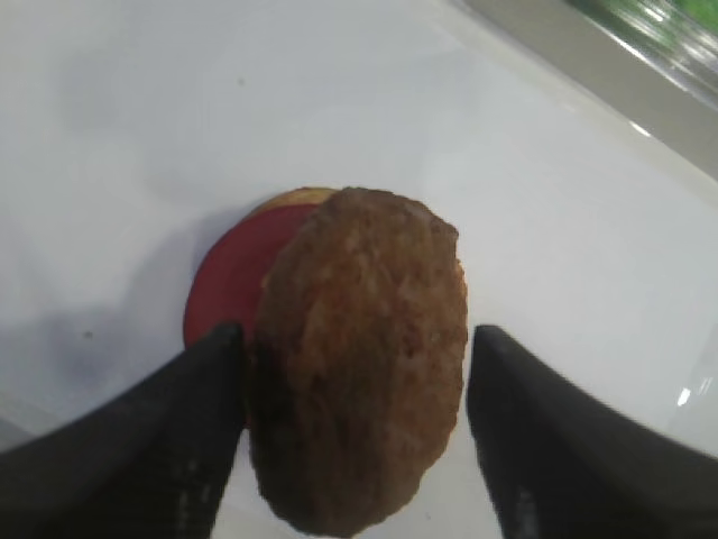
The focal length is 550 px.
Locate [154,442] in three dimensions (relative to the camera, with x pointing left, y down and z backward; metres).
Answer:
(0.027, 0.025, -0.073)

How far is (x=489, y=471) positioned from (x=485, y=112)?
0.156 metres

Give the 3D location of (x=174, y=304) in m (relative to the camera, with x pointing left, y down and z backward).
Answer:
(0.069, 0.019, -0.201)

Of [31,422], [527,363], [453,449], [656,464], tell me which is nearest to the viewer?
[656,464]

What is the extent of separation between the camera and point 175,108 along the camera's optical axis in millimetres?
205

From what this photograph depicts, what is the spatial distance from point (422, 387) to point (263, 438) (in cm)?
3.5

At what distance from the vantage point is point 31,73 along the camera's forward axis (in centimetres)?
19.7

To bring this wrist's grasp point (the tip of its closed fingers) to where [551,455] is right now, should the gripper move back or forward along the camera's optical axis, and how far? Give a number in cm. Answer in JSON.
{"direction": "back", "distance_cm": 4.4}

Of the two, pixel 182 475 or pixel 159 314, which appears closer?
pixel 182 475

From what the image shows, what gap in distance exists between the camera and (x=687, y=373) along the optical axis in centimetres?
23.3

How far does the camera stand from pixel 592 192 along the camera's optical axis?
0.231m

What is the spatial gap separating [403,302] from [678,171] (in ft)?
0.595

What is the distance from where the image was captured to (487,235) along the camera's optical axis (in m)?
0.223

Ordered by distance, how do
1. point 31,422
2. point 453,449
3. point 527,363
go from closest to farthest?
point 527,363 < point 31,422 < point 453,449

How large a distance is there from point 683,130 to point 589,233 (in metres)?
0.056

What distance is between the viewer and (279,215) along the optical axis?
18.1cm

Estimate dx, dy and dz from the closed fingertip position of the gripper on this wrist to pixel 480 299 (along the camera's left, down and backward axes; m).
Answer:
(-0.048, -0.006, -0.098)

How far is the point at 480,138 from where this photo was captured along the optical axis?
22.5cm

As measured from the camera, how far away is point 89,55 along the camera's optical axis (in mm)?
201

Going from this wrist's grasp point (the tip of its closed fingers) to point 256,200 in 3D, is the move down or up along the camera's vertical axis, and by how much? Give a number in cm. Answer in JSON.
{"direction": "up", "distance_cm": 4.5}

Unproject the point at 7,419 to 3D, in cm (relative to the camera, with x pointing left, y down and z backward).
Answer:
(12.2, 5.7, -19.0)

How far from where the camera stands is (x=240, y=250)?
178 mm

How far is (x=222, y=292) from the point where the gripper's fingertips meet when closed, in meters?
0.071

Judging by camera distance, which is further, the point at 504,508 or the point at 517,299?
the point at 517,299

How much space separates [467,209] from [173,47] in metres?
0.129

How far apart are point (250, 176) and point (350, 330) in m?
0.113
